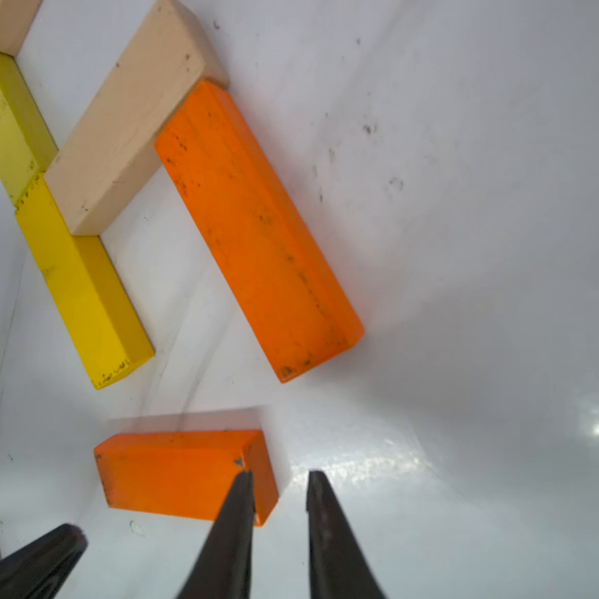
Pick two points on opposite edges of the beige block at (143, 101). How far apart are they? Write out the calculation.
Actual size ≈ 8.8 cm
Opposite edges: (57, 205), (202, 30)
Apparent size = √((202 - 57)² + (205 - 30)²) = 227 px
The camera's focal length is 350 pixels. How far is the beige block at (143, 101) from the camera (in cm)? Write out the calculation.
Depth = focal length × actual size / apparent size = 350 × 8.8 / 227 = 13.6 cm
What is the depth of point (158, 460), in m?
0.140
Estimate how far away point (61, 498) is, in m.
0.211
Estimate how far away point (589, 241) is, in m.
0.082
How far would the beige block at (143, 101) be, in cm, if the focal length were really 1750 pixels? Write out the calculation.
Depth = focal length × actual size / apparent size = 1750 × 8.8 / 227 = 67.8 cm
